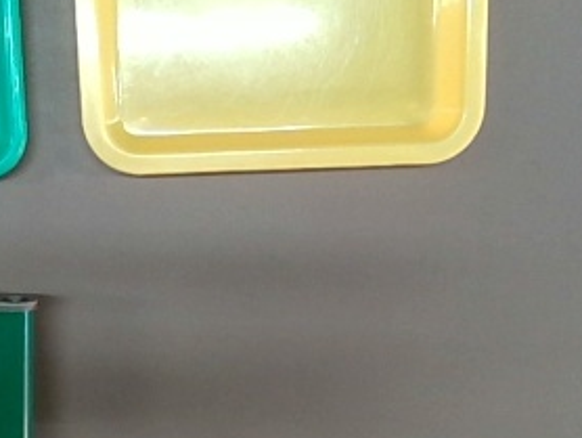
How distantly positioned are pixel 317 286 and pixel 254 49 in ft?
0.554

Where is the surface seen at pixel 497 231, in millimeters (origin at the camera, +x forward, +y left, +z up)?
(596, -143, -10)

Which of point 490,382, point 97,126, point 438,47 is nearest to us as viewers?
point 97,126

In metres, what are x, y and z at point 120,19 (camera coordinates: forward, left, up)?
(0.538, 0.114, 0.132)

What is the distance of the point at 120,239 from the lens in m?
0.553

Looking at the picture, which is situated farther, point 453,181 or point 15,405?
point 453,181

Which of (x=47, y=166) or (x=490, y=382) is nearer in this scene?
(x=47, y=166)

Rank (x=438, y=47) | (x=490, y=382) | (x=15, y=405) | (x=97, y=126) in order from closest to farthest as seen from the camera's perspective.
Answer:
(x=15, y=405) < (x=97, y=126) < (x=438, y=47) < (x=490, y=382)

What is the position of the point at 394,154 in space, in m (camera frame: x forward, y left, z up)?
(0.556, -0.067, 0.042)

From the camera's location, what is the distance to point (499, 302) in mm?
603

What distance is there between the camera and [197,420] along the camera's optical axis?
1.892 ft

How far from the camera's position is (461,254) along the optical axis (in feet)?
1.949

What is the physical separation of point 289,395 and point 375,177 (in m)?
0.167

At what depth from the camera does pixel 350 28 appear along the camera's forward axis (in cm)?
56.4

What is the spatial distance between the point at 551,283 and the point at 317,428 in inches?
7.78

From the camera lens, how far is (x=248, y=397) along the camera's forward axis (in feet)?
1.905

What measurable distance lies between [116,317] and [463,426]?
0.268 metres

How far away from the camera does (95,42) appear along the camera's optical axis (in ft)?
1.706

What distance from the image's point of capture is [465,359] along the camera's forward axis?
604 mm

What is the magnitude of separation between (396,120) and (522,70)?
0.300 ft

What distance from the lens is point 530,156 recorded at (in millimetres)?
594

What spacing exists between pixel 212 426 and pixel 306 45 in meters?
0.276

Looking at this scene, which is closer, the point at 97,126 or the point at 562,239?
the point at 97,126
